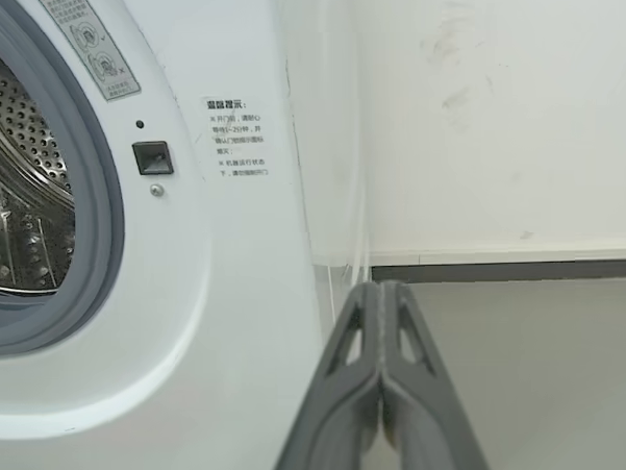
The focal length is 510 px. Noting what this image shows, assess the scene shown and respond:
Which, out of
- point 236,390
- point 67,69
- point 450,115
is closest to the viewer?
point 67,69

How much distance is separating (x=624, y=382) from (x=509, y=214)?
14.62 inches

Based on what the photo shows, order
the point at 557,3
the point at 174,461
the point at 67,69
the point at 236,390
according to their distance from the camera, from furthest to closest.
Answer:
the point at 557,3
the point at 174,461
the point at 236,390
the point at 67,69

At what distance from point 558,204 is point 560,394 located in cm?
37.7

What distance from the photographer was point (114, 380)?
47.1 centimetres

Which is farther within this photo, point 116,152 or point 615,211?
point 615,211

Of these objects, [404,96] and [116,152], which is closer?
[116,152]

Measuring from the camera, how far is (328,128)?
17.92 inches

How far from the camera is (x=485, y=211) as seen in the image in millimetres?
975

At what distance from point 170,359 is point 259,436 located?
104 mm

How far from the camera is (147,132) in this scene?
13.97 inches

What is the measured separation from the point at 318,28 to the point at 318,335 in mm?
239

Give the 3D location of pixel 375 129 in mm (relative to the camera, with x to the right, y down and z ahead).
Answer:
(115, -192, 946)

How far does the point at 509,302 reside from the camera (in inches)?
37.84

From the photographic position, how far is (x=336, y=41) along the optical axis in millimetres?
530

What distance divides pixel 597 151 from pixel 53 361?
88.8cm

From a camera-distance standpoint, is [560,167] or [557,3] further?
[560,167]

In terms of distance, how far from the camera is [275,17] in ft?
0.960

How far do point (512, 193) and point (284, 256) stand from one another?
71.7cm

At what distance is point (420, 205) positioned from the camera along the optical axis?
994 millimetres

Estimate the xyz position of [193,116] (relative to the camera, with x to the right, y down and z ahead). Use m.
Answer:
(-0.070, -0.071, 0.322)

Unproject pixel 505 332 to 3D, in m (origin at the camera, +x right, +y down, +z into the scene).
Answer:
(0.344, 0.174, 0.882)

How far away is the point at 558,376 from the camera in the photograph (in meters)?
0.767
